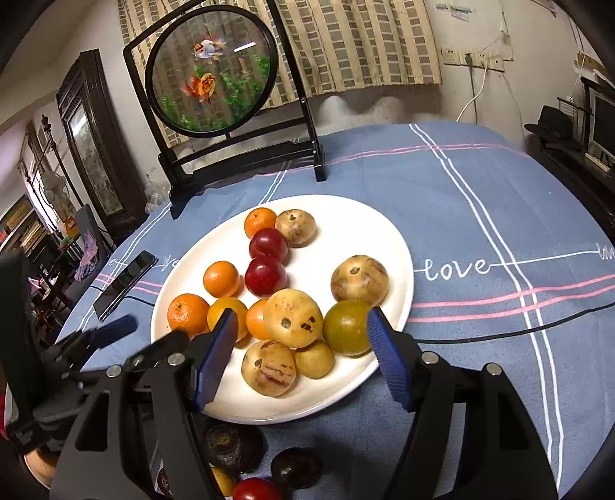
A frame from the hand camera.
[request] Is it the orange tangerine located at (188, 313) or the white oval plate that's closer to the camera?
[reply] The orange tangerine
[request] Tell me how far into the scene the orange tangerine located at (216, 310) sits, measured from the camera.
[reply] Approx. 178 mm
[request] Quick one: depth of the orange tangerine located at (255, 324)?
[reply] Approx. 167 mm
